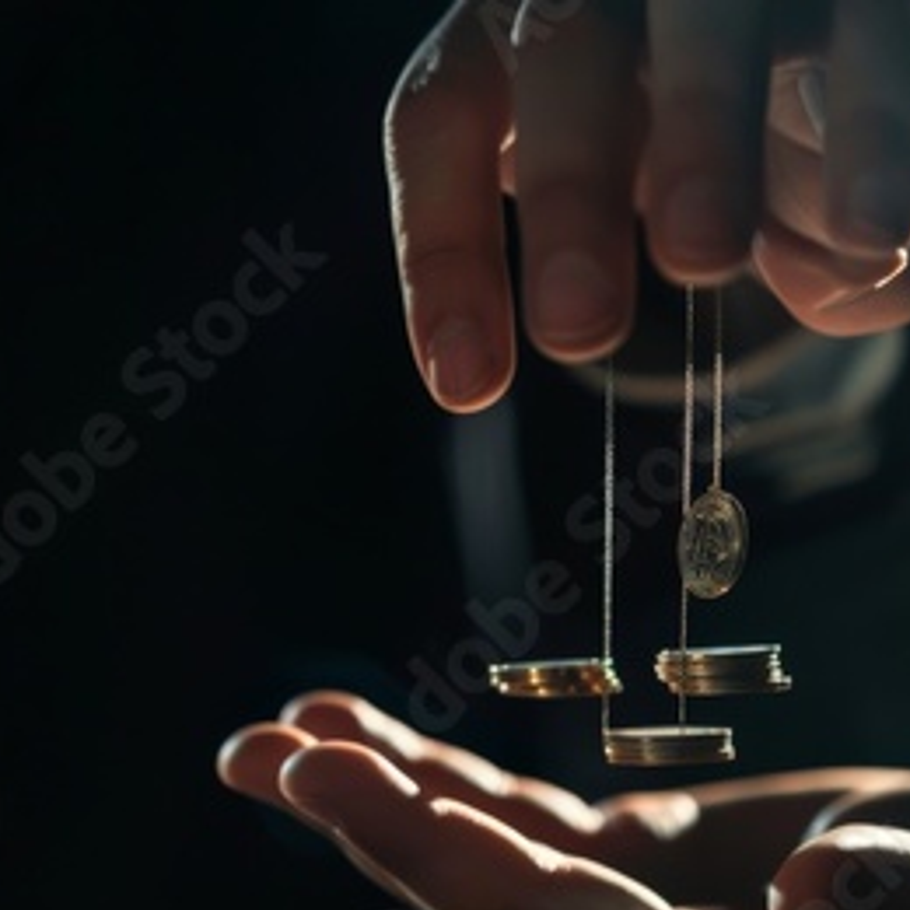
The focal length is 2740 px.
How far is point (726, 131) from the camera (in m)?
0.362
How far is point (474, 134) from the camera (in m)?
0.418
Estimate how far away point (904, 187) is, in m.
0.359
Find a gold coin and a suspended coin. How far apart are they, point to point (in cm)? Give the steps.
Gold coin: pixel (554, 677), depth ≈ 49.7 cm
Suspended coin: pixel (666, 747), depth ≈ 47.7 cm
Offset in the image plane ≈ 2.3 cm
Depth offset = 49.7 - 47.7 = 2.0 cm
Distance = √(offset in the image plane² + depth offset²) = √(2.3² + 2.0²) = 3.0 cm
